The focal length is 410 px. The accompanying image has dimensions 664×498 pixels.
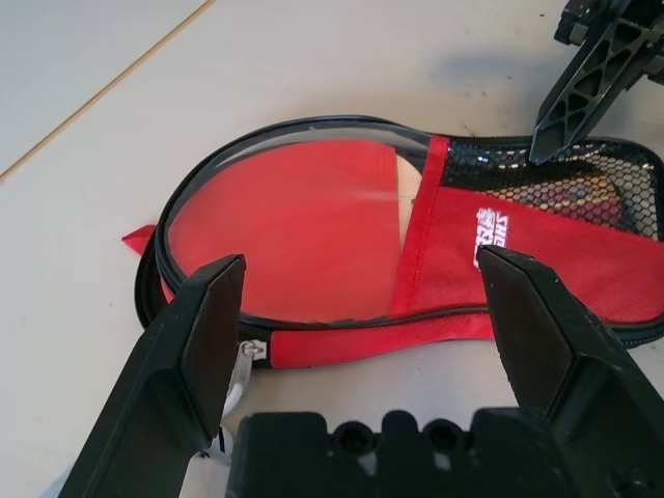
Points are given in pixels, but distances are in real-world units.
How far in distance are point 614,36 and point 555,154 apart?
6.3 centimetres

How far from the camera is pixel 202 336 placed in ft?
0.29

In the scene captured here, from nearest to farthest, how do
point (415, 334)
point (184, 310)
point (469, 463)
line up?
point (469, 463), point (184, 310), point (415, 334)

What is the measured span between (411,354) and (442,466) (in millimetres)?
168

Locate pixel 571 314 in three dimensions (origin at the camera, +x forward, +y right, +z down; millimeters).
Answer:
(83, 49, 13)

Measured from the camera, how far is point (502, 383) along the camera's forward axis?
0.20 m

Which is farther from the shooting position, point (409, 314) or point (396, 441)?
point (409, 314)

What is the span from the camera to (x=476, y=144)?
254 mm

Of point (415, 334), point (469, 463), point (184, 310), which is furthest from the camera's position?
point (415, 334)

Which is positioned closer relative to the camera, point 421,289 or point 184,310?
point 184,310

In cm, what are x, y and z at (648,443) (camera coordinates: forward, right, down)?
(6.3, 4.9, 3.0)

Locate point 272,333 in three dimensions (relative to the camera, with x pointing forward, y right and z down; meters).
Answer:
(0.202, -0.029, 0.041)

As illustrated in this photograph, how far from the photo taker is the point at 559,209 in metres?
0.22

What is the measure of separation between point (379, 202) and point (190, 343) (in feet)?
0.62

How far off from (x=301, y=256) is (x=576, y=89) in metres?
0.18

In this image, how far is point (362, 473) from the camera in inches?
2.20

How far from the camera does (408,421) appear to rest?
0.208ft

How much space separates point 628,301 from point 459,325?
80 mm

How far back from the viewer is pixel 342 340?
0.20 meters

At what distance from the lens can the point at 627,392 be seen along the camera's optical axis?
67 millimetres

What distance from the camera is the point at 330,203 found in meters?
0.26

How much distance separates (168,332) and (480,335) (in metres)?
0.17

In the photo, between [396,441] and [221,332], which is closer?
[396,441]
